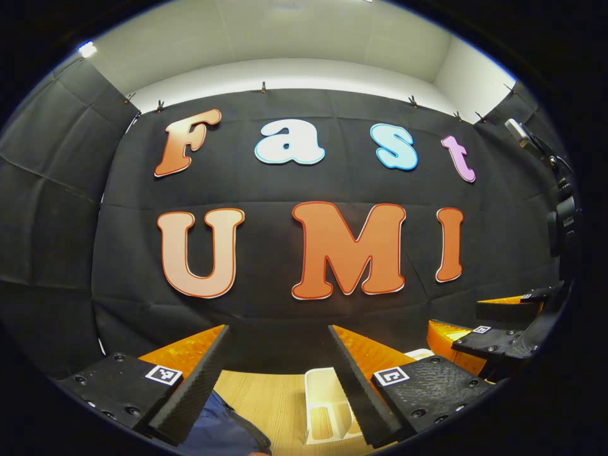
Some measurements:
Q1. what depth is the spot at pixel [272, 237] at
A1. Close to 0.584 meters.

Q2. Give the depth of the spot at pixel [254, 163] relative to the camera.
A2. It's 0.618 meters away.

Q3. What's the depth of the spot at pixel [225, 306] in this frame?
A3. Roughly 0.546 meters.

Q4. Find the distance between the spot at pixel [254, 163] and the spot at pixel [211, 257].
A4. They're about 0.370 meters apart.

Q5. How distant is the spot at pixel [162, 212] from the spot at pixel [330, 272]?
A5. Around 0.597 meters, point to point.

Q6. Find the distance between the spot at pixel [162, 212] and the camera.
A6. It's roughly 0.562 meters from the lens.

